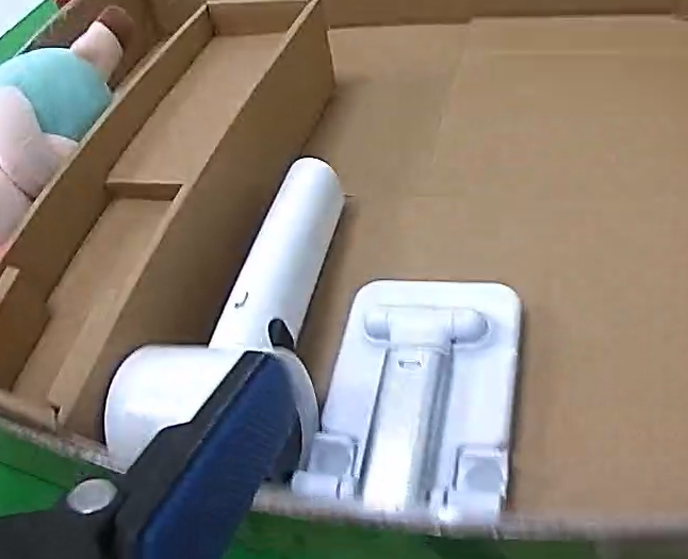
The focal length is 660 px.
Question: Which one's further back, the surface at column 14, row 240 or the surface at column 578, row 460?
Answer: The farther one is the surface at column 14, row 240.

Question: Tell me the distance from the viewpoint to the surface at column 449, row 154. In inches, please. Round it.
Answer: 13 inches, roughly.

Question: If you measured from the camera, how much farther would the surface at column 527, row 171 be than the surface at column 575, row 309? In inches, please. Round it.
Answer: The gap is 2 inches.

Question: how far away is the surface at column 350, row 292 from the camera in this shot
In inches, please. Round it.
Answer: The surface at column 350, row 292 sits about 11 inches away.

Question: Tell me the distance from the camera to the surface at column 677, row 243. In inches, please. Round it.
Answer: Its depth is about 10 inches.

